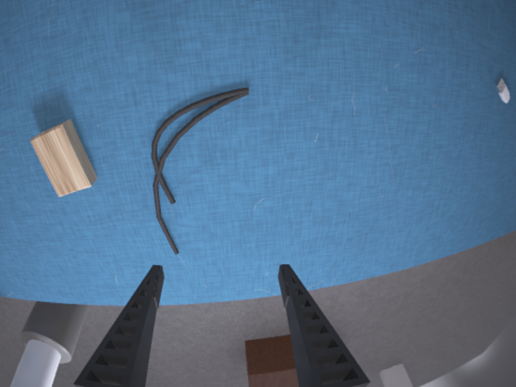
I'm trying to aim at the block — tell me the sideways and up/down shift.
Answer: 0.119 meters to the left, 0.050 meters up.
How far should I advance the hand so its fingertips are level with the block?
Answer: Roughly 0.060 meters.
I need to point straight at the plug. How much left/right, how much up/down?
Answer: 0.299 meters to the right, 0.125 meters up.
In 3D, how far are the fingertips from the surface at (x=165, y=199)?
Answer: Roughly 0.092 meters.
